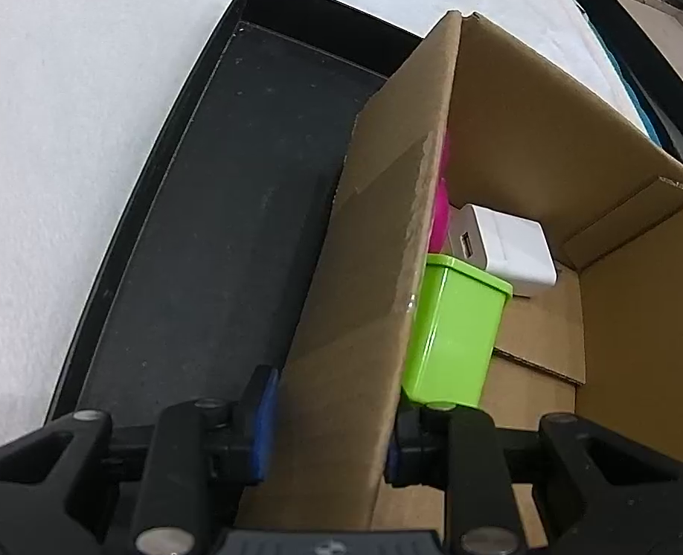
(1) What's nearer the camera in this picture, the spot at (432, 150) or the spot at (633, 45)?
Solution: Pretty sure it's the spot at (432, 150).
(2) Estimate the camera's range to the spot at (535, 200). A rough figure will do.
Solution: About 10 inches.
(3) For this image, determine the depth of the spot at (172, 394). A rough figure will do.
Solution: Looks like 7 inches.
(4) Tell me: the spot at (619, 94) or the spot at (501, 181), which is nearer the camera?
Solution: The spot at (501, 181) is nearer.
